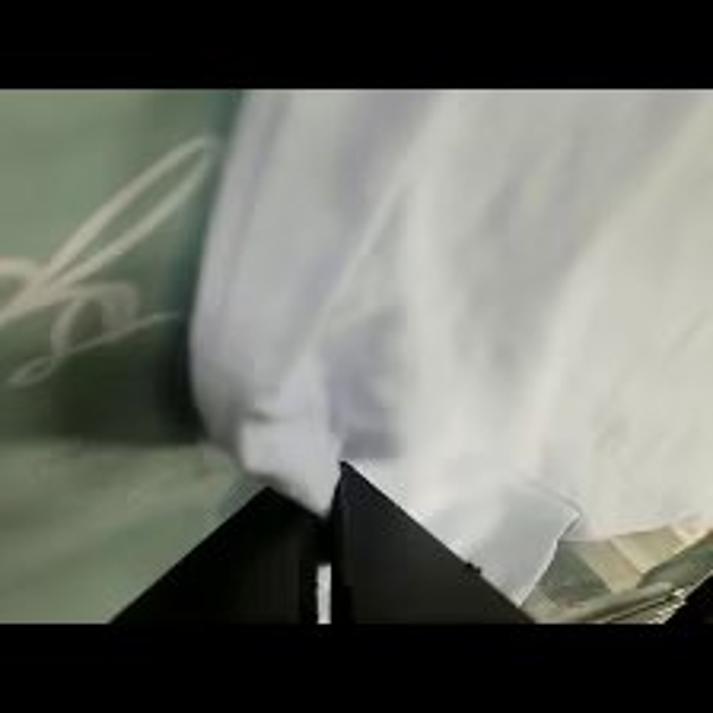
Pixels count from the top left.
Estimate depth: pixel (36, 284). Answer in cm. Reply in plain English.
In camera coordinates, pixel (36, 284) has a depth of 10.3 centimetres.

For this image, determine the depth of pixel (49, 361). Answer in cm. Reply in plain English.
The distance between the lens and pixel (49, 361) is 11.3 centimetres.

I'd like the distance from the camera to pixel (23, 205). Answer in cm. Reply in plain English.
Along the camera's viewing axis, pixel (23, 205) is 9.4 centimetres out.

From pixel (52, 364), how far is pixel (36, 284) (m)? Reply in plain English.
A string stretched from pixel (52, 364) to pixel (36, 284) would measure 0.015 metres.

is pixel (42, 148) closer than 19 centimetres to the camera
Yes.

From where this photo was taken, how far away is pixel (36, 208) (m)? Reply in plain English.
In camera coordinates, pixel (36, 208) has a depth of 0.095 metres.

